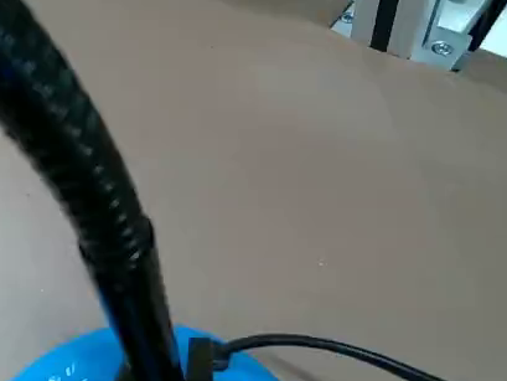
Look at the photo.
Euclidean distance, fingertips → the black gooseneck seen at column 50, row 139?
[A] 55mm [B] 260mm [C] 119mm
C
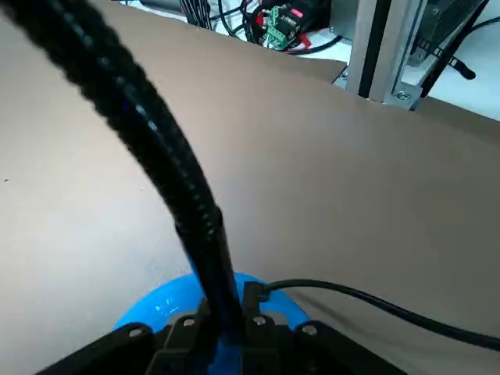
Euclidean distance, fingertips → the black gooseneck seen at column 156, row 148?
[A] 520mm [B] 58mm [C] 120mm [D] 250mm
C
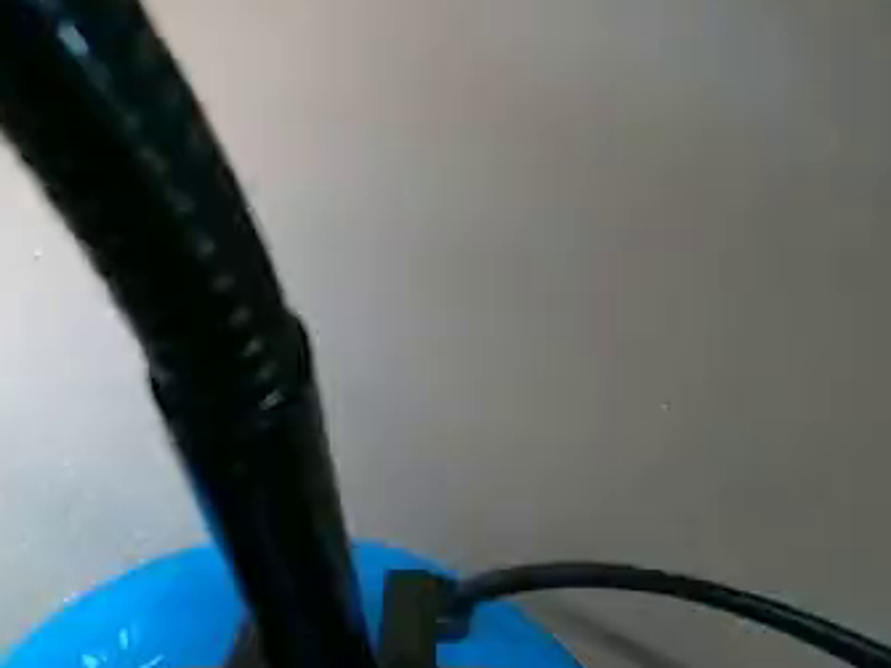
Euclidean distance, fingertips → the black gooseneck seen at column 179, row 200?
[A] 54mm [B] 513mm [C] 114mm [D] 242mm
C
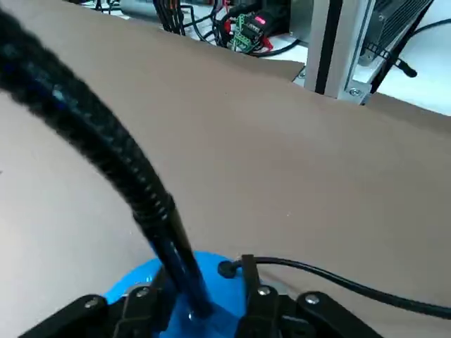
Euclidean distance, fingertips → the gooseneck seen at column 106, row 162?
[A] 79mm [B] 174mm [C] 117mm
C
